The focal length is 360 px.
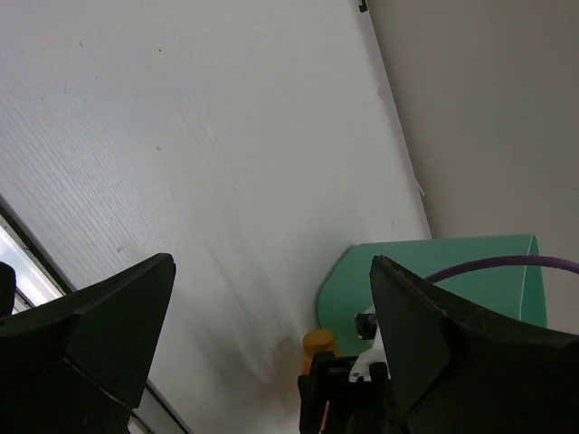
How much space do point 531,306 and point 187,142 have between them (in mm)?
520

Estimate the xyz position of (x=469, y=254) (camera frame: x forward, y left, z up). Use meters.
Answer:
(0.426, -0.226, -0.041)

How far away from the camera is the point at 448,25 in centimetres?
63.8

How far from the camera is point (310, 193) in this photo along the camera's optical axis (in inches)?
20.56

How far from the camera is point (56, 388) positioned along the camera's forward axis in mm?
75

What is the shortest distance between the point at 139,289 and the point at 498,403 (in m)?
0.101

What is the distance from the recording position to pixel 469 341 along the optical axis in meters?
0.068

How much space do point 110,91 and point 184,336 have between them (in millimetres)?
242

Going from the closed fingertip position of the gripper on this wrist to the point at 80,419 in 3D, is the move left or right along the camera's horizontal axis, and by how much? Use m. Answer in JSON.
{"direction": "left", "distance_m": 0.044}

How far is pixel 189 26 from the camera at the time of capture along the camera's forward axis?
0.375 m

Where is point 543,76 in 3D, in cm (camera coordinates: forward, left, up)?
(60.6, -45.0, 24.9)

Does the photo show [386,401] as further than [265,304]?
No

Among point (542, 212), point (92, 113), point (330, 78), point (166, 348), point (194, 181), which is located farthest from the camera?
point (542, 212)

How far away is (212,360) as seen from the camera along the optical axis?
1.252ft

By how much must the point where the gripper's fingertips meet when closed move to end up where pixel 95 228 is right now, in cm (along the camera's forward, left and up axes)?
(14.9, 15.3, 1.0)

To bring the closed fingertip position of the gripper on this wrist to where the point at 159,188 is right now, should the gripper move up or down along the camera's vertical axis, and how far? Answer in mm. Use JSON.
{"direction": "up", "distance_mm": 48}

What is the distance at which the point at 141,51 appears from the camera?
0.334 meters

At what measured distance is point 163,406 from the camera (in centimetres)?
34.1

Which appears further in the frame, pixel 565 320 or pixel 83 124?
pixel 565 320

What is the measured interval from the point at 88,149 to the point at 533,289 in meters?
0.576

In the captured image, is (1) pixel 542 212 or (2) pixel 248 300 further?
(1) pixel 542 212

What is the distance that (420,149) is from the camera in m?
0.808

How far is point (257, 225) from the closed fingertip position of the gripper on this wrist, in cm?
29.1

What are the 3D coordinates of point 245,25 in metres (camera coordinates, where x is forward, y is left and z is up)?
(0.436, 0.046, 0.241)

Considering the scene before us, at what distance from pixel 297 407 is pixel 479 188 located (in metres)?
0.611

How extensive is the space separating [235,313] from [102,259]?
0.538 feet

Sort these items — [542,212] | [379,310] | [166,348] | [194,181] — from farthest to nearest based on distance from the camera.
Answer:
[542,212] > [194,181] > [166,348] > [379,310]
